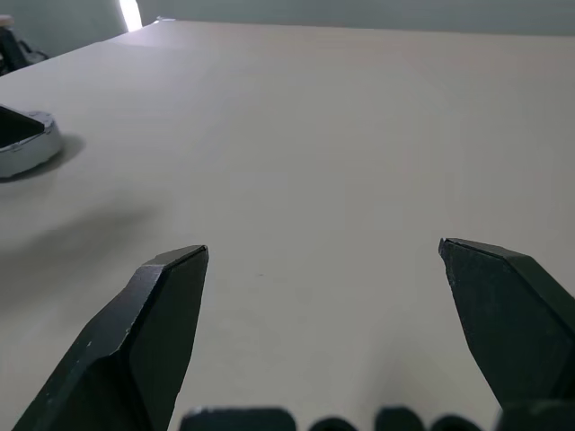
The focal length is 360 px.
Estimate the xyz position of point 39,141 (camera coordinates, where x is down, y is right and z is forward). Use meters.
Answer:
(-0.071, -0.233, 0.332)

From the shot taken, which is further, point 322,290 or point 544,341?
point 322,290

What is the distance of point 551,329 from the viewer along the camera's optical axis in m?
0.063

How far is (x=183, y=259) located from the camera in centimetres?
8.6

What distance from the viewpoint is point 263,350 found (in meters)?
0.170

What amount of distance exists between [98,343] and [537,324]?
0.259ft

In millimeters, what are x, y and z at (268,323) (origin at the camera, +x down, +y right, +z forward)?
(55, -8, 181)

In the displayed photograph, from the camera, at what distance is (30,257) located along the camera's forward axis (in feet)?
0.805

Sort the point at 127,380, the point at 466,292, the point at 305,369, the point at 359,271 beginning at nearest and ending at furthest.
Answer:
the point at 127,380, the point at 466,292, the point at 305,369, the point at 359,271

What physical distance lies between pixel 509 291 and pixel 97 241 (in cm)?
25.3

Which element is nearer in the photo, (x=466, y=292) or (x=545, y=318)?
(x=545, y=318)

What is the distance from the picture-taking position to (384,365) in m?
0.155

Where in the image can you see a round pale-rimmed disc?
(26, 145)

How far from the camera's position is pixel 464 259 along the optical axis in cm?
9.1

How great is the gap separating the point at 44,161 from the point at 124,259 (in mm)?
187

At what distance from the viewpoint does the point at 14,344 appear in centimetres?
19.4

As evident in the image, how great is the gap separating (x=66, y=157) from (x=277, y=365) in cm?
31.3

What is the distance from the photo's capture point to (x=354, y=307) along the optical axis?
186 mm
